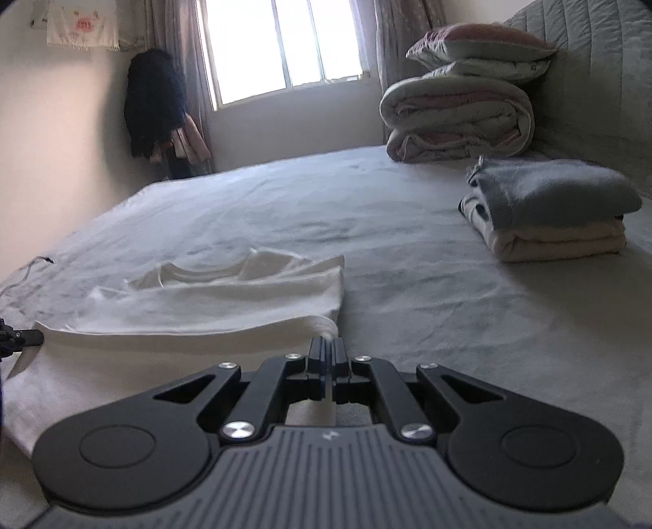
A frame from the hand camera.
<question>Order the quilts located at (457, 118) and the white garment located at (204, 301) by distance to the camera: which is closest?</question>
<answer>white garment</answer>
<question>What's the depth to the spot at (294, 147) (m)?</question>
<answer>2.265</answer>
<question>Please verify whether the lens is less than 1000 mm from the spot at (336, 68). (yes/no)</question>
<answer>no</answer>
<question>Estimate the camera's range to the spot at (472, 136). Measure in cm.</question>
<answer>75.0</answer>
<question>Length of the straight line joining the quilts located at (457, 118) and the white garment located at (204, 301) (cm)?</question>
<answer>81.5</answer>
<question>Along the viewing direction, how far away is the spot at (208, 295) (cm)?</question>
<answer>28.5</answer>
